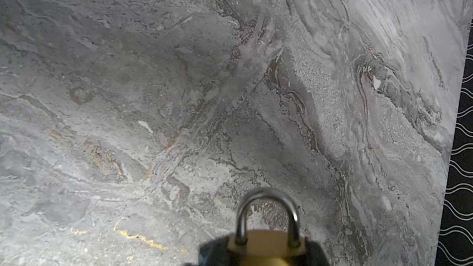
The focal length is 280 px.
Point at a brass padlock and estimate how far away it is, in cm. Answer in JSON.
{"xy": [265, 252], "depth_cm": 8.4}
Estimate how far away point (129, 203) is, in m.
0.23
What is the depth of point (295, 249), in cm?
8.6
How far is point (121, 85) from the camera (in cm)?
22.3
